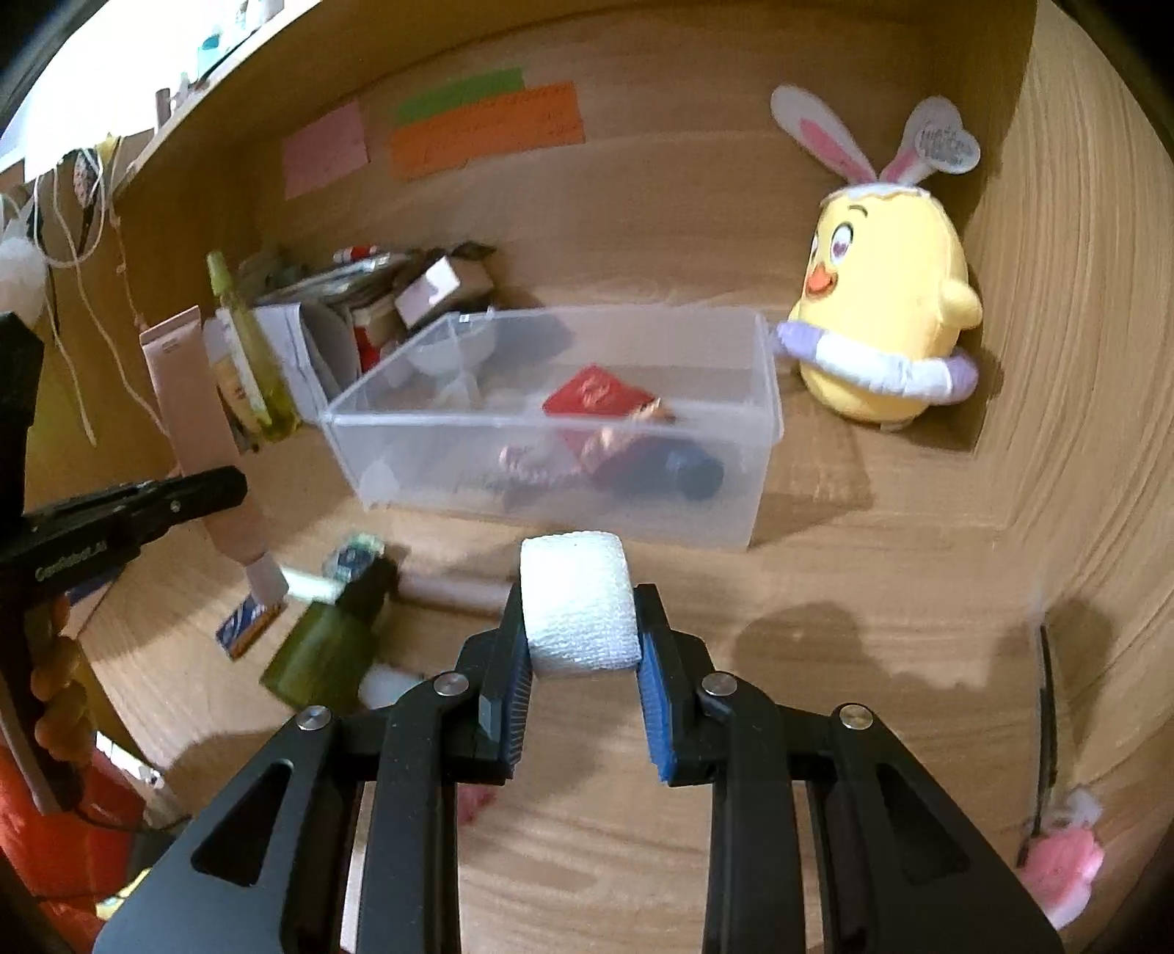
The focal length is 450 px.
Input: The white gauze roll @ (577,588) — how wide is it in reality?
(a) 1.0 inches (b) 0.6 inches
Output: a
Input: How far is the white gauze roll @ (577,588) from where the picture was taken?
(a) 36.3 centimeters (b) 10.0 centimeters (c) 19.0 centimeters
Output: b
